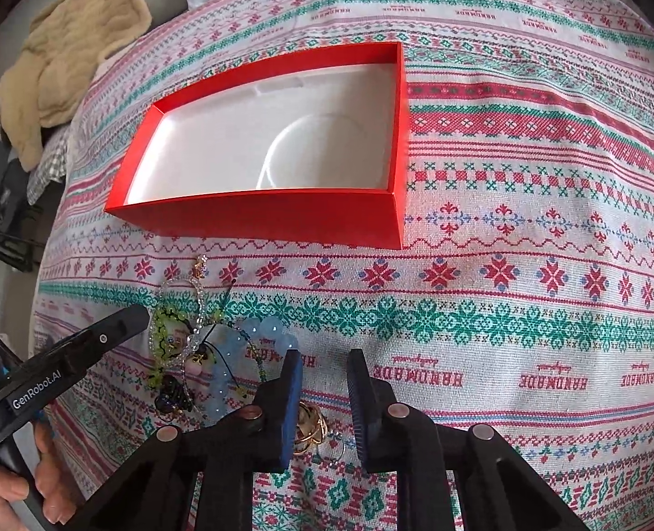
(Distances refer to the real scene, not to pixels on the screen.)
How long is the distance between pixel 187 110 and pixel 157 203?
0.095 m

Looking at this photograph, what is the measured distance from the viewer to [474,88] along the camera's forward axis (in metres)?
0.147

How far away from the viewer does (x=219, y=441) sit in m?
0.062

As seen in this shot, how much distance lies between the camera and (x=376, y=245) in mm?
143

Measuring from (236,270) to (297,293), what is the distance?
0.047 meters

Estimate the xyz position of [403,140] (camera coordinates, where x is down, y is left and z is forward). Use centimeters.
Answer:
(-5.8, -3.5, 11.5)

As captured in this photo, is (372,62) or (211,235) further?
(211,235)

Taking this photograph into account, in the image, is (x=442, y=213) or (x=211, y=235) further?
(x=211, y=235)

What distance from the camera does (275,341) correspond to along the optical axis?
147mm

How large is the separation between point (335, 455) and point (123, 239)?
0.813 feet

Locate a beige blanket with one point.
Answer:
(63,59)

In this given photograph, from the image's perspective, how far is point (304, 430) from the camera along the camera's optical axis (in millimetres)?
128

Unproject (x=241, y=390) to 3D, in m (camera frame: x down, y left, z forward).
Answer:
(0.072, 0.051, 0.147)

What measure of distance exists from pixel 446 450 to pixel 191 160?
0.638 feet

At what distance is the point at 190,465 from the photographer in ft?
0.186

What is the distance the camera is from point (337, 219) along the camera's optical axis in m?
0.118

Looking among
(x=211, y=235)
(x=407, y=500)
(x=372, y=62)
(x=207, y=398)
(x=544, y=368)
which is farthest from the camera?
(x=211, y=235)

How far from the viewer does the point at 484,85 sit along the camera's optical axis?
14.5 centimetres
